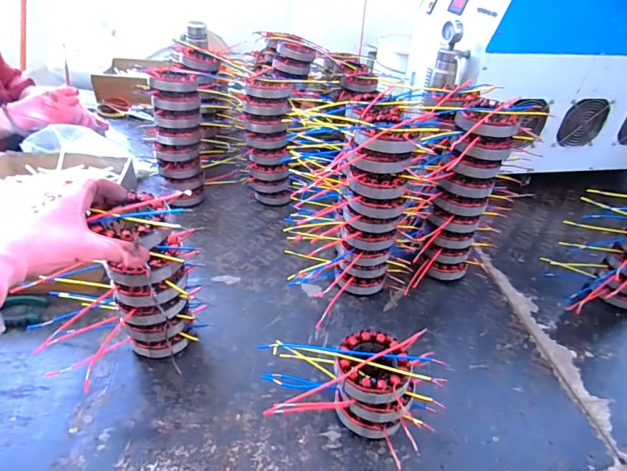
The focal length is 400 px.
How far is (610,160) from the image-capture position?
99.1cm

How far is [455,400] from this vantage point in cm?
52.2

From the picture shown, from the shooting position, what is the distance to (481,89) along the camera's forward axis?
26.47 inches

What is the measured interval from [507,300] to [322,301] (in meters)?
0.314

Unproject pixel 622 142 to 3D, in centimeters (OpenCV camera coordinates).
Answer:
(73.7, -22.1, 95.0)

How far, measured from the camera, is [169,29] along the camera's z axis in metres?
1.834

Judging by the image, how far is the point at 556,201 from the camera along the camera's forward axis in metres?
0.973

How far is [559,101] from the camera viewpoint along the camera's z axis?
0.860m

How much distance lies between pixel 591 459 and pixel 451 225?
345 millimetres

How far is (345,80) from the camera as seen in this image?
0.915 meters

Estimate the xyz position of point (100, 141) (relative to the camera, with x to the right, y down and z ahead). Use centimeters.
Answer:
(-44.5, -19.5, 83.3)

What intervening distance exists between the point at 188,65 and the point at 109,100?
0.436 meters

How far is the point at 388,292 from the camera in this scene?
2.219 feet

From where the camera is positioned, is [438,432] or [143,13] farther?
[143,13]

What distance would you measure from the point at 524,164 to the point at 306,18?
4.040 feet

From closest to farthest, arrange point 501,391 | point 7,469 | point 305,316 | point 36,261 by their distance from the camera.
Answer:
point 36,261, point 7,469, point 501,391, point 305,316

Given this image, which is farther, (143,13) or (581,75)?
(143,13)

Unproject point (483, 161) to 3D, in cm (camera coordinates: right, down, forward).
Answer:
(24.8, -10.8, 58.1)

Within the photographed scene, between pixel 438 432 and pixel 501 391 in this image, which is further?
pixel 501 391

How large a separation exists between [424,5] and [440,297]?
76.2 cm

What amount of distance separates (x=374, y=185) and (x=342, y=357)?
8.99 inches

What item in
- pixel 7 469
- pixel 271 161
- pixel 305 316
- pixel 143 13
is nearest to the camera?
pixel 7 469

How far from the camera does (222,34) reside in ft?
5.998
